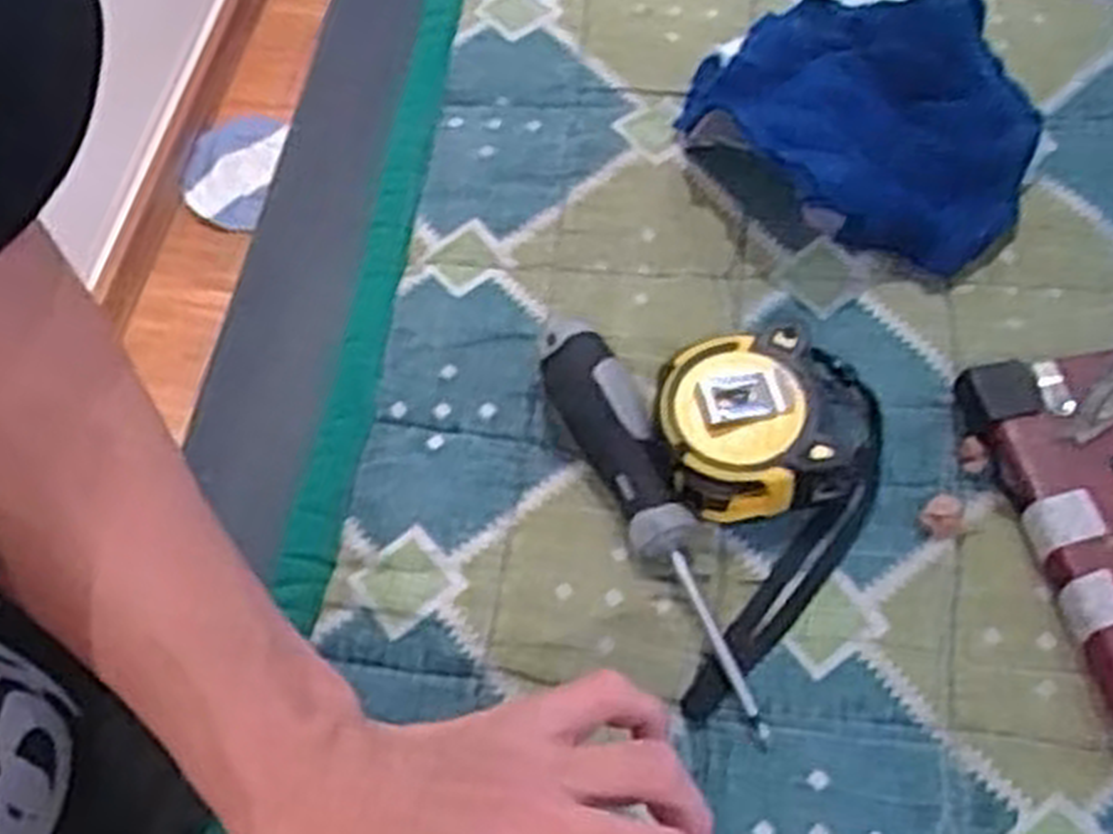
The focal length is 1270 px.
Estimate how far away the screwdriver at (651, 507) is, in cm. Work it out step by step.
Edges: (543, 332), (767, 731)
Physical size parallel to the image plane ≈ 16.7 cm
Size in the image = √((767 - 543)² + (731 - 332)²) = 458 px
Depth = focal length · physical size / size in the image = 1270 · 16.7 / 458 = 46.3 cm
